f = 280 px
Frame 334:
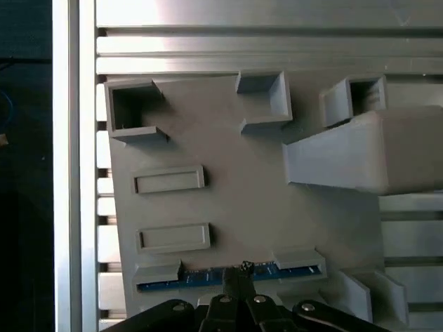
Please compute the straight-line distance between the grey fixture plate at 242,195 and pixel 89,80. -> About 16.1cm
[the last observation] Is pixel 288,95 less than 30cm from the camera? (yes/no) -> Yes
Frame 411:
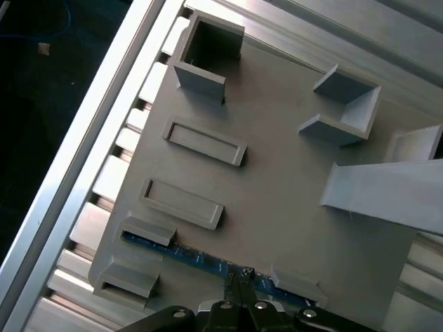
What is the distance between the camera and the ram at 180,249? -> About 18.9cm
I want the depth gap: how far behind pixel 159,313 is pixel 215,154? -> About 9.3cm
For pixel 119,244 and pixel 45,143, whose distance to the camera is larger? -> Pixel 45,143
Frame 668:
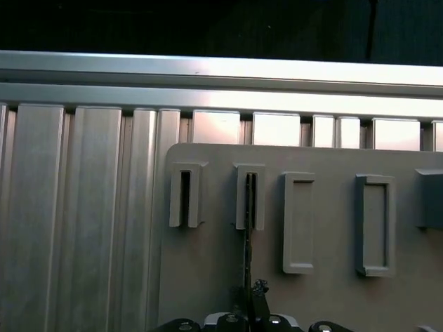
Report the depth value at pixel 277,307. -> About 16.9cm
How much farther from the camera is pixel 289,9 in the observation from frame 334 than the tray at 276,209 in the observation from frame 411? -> 3.4cm
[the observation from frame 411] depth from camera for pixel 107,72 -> About 21.2cm
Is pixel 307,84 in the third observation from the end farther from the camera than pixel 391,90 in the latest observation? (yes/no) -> Yes
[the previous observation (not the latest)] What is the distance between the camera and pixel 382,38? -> About 21.8cm
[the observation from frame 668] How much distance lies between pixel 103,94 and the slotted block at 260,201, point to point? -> About 12.3cm
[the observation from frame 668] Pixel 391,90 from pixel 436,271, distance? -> About 12.1cm
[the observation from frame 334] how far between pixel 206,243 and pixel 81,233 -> About 10.8cm
